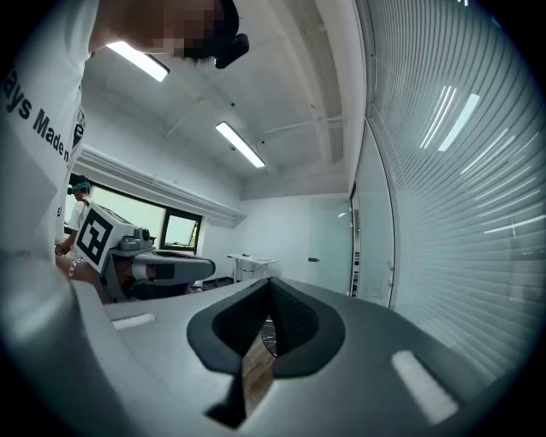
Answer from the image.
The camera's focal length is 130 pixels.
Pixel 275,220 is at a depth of 3.40 m.
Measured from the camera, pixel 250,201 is 3.95 m away.
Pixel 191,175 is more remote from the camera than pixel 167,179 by 0.47 m.
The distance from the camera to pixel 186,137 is 2.32 m.
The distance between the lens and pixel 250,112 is 1.91 m.
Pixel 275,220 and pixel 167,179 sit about 2.67 m from each other.
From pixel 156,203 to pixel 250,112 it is 2.70 m.
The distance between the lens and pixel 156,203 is 2.26 m.
